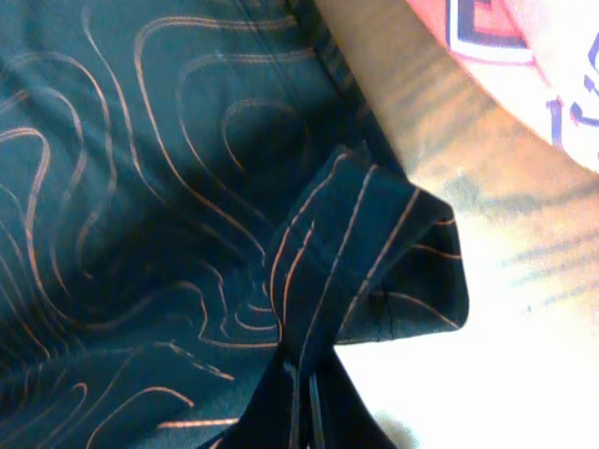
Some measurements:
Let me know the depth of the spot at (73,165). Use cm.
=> 21.0 centimetres
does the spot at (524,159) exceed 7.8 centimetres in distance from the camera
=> Yes
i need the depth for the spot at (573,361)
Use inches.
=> 8.6 inches
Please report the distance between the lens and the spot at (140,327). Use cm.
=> 23.8 centimetres
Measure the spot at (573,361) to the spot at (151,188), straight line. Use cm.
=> 24.4 centimetres
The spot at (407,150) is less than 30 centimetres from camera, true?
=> Yes
